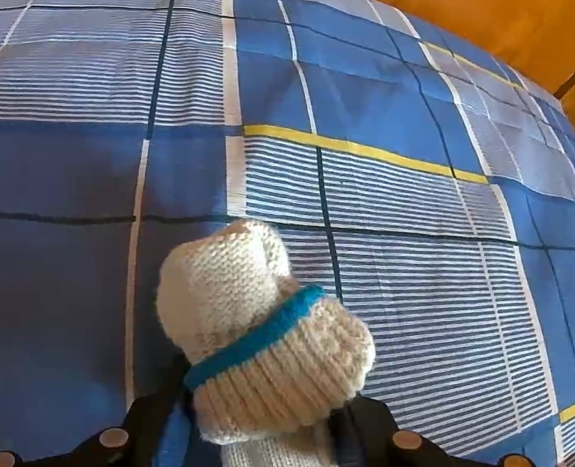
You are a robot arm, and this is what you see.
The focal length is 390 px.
* **distance from camera to the surface at (323, 46) (cm):** 23.4
* **the surface at (385, 444) distance from viewpoint (cm):** 7.5
* **range to the surface at (357, 180) (cm):** 18.2
* **distance from camera to the surface at (444, 262) (cm):** 17.8
* **far object the surface at (208, 198) vs the surface at (468, 48):** surface at (468, 48)
* **the surface at (360, 114) distance from lens (cm):** 20.8
